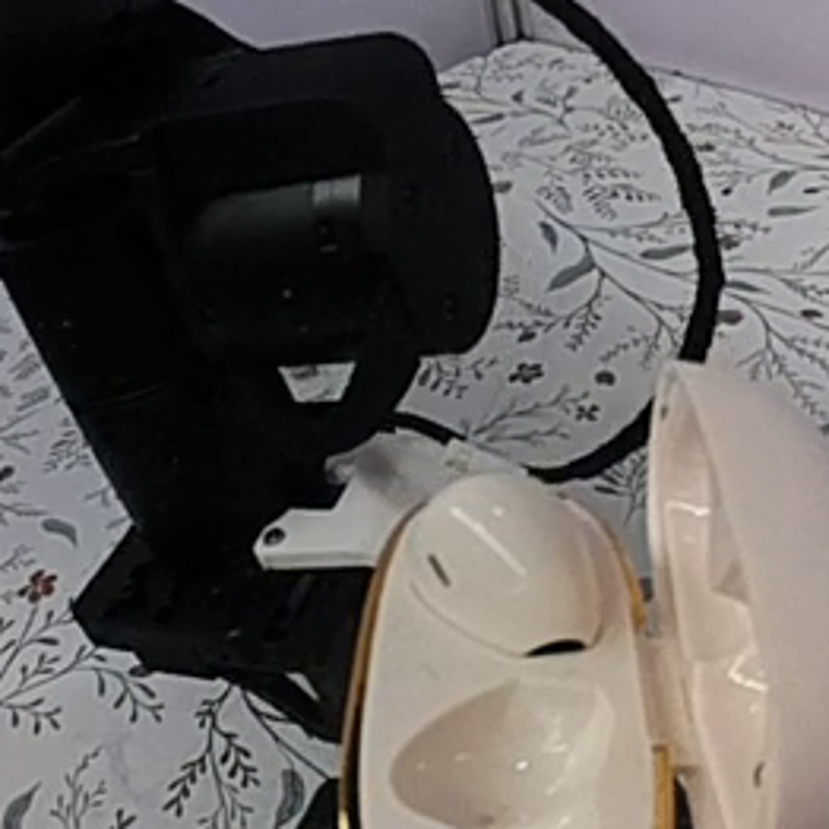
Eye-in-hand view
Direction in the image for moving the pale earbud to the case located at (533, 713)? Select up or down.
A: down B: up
A
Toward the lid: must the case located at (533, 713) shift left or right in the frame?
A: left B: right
B
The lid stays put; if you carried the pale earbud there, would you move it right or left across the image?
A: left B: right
B
